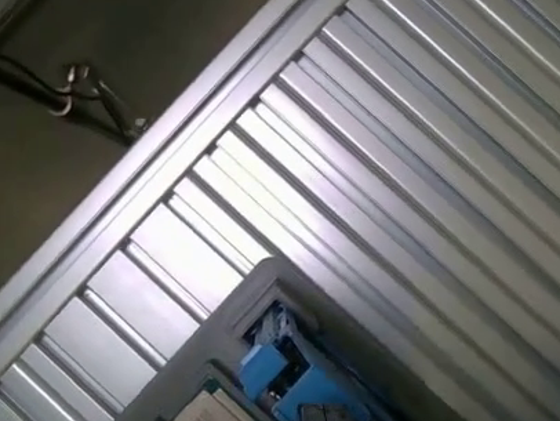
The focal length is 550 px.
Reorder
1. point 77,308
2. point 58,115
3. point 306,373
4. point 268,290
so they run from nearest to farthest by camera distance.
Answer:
point 306,373 < point 268,290 < point 77,308 < point 58,115

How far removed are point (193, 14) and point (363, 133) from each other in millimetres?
937

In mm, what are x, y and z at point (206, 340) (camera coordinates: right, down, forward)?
(-44, 78, 325)

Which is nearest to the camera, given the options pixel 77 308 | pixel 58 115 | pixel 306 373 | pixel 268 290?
pixel 306 373

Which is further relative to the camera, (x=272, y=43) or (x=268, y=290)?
(x=272, y=43)

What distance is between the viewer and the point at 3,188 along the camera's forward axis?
117.8cm

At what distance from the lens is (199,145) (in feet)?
1.11

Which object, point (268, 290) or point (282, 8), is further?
point (282, 8)

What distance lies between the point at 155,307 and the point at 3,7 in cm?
102.6

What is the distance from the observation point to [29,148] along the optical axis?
1.18 metres

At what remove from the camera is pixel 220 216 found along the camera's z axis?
33.8 cm

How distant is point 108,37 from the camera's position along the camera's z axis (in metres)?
1.17

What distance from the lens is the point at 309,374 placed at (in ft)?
0.57

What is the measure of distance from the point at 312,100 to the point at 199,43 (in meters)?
0.89

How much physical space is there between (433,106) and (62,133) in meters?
1.02

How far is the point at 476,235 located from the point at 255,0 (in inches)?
38.15

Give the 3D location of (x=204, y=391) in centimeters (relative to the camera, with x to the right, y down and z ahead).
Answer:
(-4.3, 10.4, 31.1)

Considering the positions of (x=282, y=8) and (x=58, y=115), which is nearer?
(x=282, y=8)

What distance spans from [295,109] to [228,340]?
0.485 ft

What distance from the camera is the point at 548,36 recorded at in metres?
0.34

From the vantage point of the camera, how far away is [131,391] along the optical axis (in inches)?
13.07

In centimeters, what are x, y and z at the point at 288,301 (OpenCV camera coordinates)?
(0.5, 4.9, 29.1)

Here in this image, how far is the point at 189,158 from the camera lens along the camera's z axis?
1.113 feet
